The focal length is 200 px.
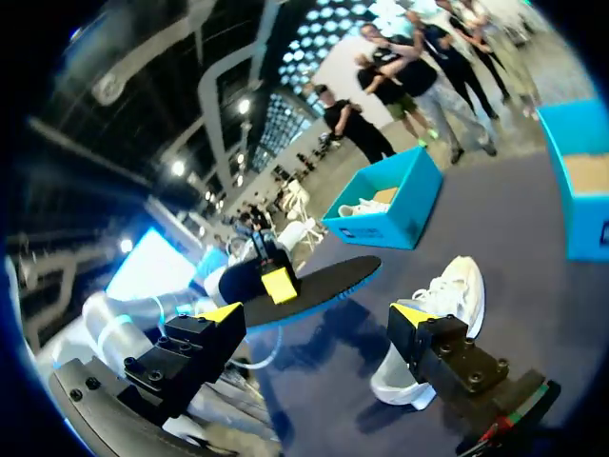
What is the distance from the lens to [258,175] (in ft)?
23.134

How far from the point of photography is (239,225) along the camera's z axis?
3.285 metres

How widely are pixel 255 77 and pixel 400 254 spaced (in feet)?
24.375

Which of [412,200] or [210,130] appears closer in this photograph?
[412,200]

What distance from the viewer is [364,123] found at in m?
1.841

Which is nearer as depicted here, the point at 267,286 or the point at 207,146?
the point at 267,286

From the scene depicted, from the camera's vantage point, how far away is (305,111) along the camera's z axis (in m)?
6.259

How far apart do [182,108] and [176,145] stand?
134.4cm

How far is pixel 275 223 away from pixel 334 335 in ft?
16.842

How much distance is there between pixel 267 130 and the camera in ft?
21.856

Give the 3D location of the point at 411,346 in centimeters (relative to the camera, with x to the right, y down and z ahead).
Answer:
(4.7, 5.6, 8.1)

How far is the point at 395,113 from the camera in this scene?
2.229 m

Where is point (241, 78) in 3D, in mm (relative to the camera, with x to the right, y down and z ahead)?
(-2497, -5094, 4748)

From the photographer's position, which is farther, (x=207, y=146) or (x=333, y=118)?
(x=207, y=146)

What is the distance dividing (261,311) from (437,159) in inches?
104.46

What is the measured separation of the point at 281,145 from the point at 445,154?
20.647ft

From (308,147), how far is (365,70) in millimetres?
5242

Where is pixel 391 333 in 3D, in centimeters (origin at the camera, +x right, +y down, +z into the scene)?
(4.7, 6.3, 11.0)

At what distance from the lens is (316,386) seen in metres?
0.400

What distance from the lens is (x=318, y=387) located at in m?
0.390

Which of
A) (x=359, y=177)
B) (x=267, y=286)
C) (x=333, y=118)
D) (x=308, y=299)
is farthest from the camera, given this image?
(x=333, y=118)

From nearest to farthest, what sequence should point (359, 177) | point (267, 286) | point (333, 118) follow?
point (267, 286)
point (359, 177)
point (333, 118)

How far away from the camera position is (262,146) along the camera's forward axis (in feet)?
22.527
